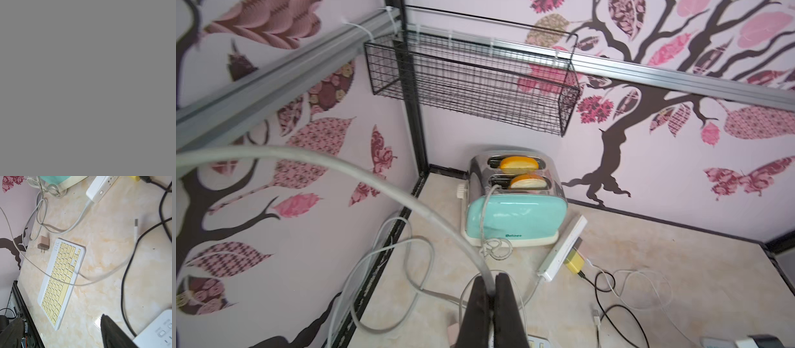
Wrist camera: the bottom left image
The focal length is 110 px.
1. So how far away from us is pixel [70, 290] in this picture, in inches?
12.5 in
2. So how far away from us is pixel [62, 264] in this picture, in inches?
14.1 in
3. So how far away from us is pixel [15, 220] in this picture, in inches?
21.5 in
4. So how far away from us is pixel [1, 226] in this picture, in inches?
19.9 in
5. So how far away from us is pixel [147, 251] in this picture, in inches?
8.9 in
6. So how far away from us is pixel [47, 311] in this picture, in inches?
14.5 in
